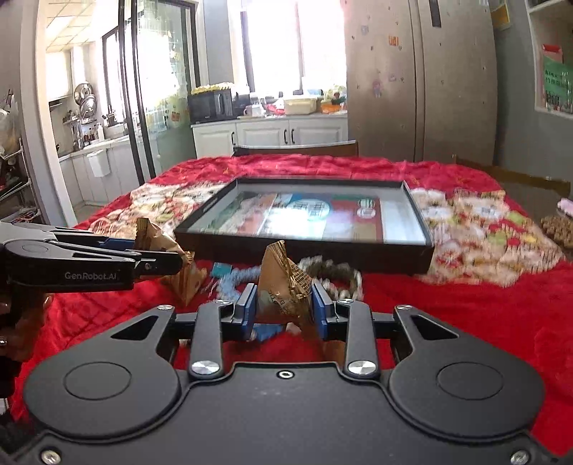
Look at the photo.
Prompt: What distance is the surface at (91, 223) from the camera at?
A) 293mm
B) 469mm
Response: B

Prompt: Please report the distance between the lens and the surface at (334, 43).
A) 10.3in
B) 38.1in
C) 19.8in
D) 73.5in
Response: D

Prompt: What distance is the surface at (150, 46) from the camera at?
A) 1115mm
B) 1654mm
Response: B

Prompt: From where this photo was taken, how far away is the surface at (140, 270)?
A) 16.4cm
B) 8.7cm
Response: A

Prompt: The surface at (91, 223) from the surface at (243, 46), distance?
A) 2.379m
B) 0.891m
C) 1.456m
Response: A

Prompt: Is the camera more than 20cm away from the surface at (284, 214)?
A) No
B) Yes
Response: B

